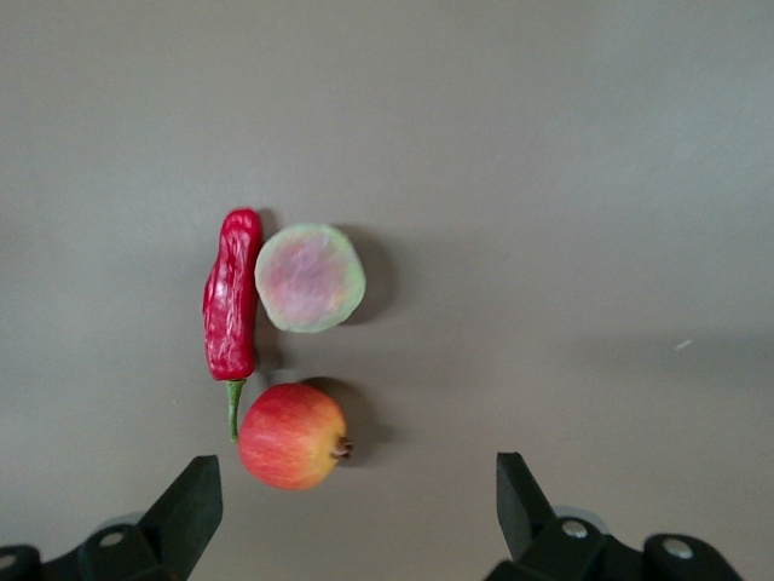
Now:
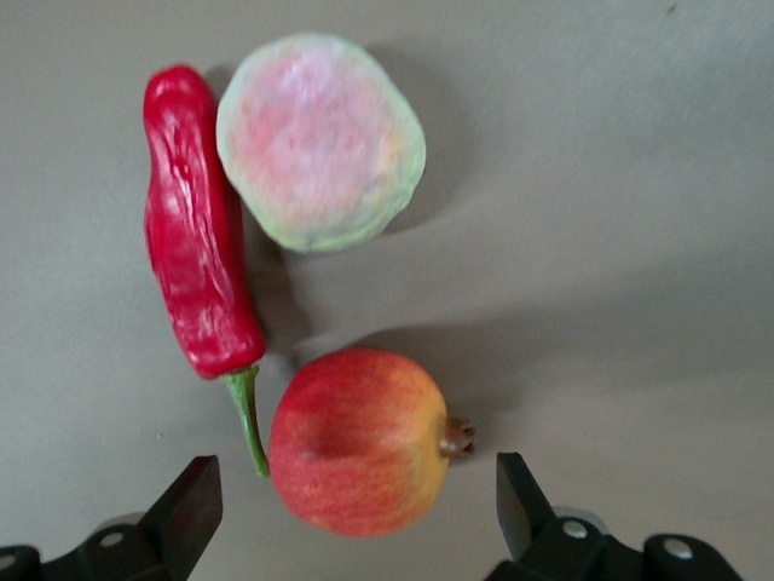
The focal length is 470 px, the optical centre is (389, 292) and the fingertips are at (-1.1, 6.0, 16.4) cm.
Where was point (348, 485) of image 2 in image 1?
[276, 457]
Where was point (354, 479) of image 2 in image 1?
[279, 455]
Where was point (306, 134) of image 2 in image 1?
[297, 285]
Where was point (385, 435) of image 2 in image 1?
[301, 436]
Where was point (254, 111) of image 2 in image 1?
[276, 267]
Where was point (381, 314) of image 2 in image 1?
[324, 367]
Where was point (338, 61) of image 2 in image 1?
[322, 252]
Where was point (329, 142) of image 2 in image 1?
[307, 290]
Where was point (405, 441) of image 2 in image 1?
[311, 442]
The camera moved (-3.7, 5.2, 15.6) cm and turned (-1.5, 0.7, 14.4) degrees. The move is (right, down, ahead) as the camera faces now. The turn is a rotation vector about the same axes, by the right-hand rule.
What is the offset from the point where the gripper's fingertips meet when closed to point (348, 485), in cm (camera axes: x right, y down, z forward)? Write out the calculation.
Same point in image 1: (276, 457)
Lens distortion: small
Corrected for the turn = (276, 457) rotated by (1.5, -0.7, -14.4) degrees = (314, 467)
Parallax in x = 314 - 348 = -34 px
Pixels from centre = 314 - 389 = -75 px
Depth = (focal length × move right - pixels from centre × move ahead) / parallax = (470 × (-3.7) - (-75) × 15.6) / (-34) = (-1739 - (-1170)) / (-34) = -569 / (-34) = 16.7 cm
Right of the camera = (x - centre x) × depth / focal length = (348 - 389) × 16.7 / 470 = -1.5 cm
Down from the camera = (y - centre y) × depth / focal length = (485 - 292) × 16.7 / 470 = 6.9 cm
From the fingertips = (right, down, depth) - fingertips = (-1.5, 6.9, 16.7) - (-1.1, 6.0, 16.4) = (-0.4, 0.9, 0.3) cm
Would closing now pinch that exact spot? yes
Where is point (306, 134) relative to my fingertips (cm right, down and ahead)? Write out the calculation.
Same point in image 1: (297, 285)
Lens distortion: small
Corrected for the turn = (297, 285) rotated by (1.5, -0.7, -14.4) degrees = (291, 297)
Parallax in y = 297 - 134 = 163 px
Pixels from centre = 297 - 292 = 5 px
Depth = (focal length × move down - pixels from centre × move ahead) / parallax = (470 × 5.2 - 5 × 15.6) / 163 = (2444 - 78) / 163 = 2366 / 163 = 14.5 cm
Right of the camera = (x - centre x) × depth / focal length = (306 - 389) × 14.5 / 470 = -2.6 cm
Down from the camera = (y - centre y) × depth / focal length = (134 - 292) × 14.5 / 470 = -4.9 cm
From the fingertips = (right, down, depth) - fingertips = (-2.6, -4.9, 14.5) - (-1.1, 6.0, 16.4) = (-1.5, -10.9, -1.9) cm
Would closing now pinch that exact spot? no
